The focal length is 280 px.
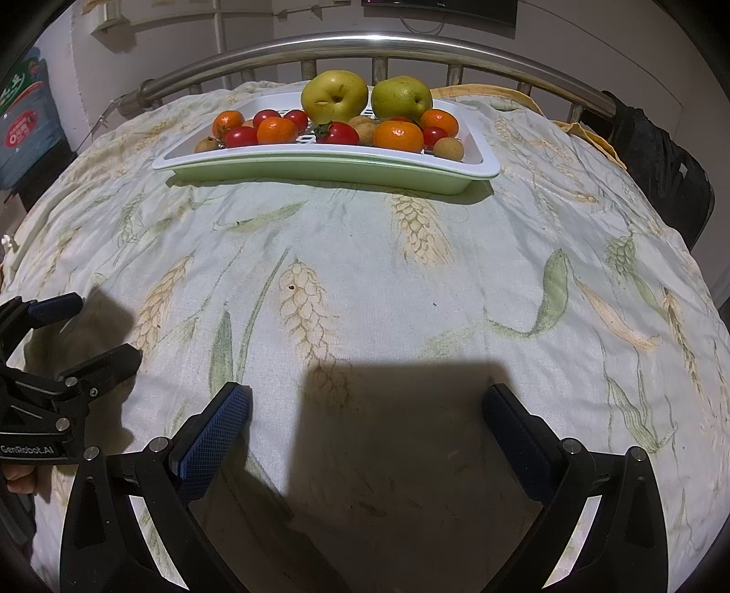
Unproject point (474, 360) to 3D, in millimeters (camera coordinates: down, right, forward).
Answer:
(25, 50, 117)

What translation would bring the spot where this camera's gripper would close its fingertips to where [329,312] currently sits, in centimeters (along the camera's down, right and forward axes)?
(-3.3, -1.7, 0.2)

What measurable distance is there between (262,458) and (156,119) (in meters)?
0.595

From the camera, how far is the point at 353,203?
18.6 cm

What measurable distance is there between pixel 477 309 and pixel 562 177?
9.72 inches

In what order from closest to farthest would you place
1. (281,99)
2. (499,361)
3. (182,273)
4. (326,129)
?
(499,361) < (182,273) < (326,129) < (281,99)

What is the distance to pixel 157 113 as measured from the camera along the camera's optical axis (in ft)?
1.128

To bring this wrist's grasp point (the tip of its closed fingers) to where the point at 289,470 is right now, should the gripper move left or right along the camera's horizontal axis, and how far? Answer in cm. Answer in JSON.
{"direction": "left", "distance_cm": 2.8}

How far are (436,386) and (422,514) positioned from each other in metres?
0.053

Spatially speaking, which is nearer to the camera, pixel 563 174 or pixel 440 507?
pixel 440 507

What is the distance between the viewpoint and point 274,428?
0.325 feet

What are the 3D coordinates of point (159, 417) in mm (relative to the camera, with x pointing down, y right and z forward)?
(51, -91, 95)

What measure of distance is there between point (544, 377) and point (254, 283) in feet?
0.504

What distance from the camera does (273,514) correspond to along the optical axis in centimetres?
7.8

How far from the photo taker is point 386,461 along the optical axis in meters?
0.092

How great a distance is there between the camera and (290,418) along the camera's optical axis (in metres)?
0.102

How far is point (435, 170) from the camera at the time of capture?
16.4cm

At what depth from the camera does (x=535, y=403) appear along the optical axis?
0.103 metres

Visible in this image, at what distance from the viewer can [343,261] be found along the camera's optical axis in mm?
152

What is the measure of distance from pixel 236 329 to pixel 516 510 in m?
0.147

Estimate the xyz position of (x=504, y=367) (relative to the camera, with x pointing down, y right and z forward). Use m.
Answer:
(0.028, 0.065, 0.114)

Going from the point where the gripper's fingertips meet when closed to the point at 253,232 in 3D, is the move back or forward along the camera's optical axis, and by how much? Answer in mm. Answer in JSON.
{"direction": "forward", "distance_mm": 36}

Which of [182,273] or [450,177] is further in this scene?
[450,177]

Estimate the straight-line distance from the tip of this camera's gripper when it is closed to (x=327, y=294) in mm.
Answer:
47

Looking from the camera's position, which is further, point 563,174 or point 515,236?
point 563,174

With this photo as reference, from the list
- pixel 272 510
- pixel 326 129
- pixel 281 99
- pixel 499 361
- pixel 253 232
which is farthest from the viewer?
pixel 281 99

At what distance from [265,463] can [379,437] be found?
45 millimetres
